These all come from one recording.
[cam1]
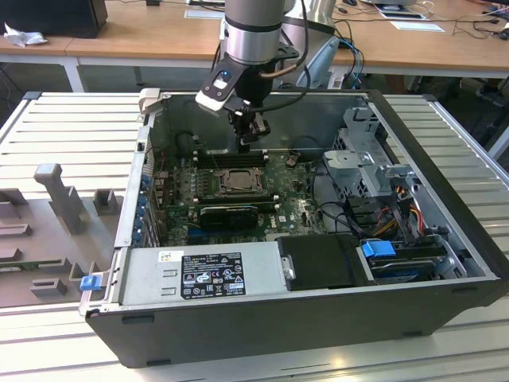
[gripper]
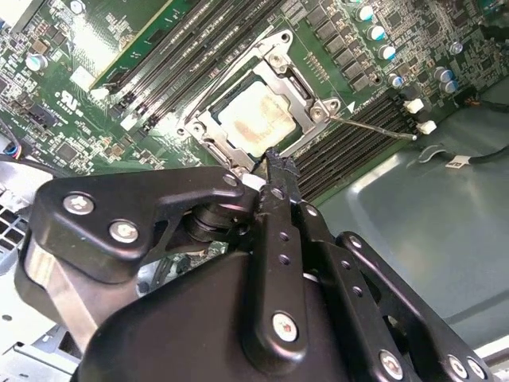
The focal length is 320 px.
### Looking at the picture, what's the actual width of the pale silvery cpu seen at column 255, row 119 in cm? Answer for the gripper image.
4.7

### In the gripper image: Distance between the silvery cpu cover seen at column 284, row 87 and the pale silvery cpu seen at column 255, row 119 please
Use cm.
2.9

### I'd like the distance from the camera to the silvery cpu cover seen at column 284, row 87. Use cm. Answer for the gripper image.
20.4

